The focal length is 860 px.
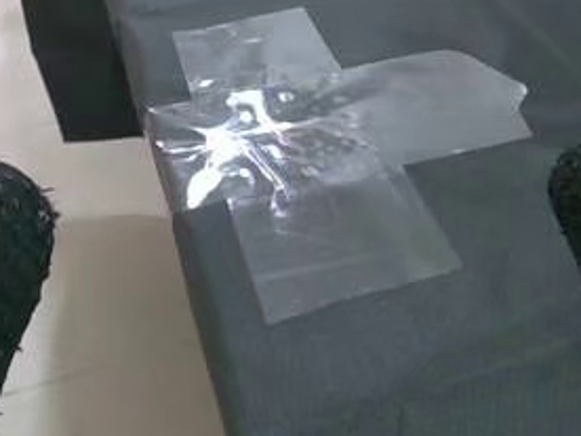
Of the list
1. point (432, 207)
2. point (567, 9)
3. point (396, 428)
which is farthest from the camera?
point (567, 9)

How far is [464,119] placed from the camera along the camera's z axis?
0.964 ft

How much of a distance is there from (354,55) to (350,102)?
0.030 meters

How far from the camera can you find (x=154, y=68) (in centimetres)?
33.0

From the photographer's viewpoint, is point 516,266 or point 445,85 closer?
point 516,266

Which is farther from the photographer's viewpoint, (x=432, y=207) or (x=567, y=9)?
(x=567, y=9)

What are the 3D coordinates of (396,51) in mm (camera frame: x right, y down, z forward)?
(41, -65, 327)

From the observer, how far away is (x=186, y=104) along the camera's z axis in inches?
12.20

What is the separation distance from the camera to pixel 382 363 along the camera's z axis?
225mm

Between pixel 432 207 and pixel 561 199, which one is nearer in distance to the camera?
pixel 561 199

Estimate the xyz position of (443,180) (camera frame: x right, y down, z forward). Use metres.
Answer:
(0.047, -0.013, 0.272)

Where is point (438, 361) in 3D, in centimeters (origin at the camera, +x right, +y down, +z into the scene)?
(3.7, 3.5, 22.5)

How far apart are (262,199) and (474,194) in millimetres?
65

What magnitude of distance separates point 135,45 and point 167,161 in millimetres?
79

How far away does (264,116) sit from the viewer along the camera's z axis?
0.988 ft

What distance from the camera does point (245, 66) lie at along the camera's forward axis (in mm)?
326

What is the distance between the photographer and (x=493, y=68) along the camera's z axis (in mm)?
315

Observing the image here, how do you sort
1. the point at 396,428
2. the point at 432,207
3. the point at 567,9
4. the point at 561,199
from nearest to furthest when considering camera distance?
the point at 561,199, the point at 396,428, the point at 432,207, the point at 567,9

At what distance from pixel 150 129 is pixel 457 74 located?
0.114 metres

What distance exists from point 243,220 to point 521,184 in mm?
86

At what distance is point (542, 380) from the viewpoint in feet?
0.721

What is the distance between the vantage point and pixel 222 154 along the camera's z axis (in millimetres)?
288

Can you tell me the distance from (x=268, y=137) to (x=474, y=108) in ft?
0.238
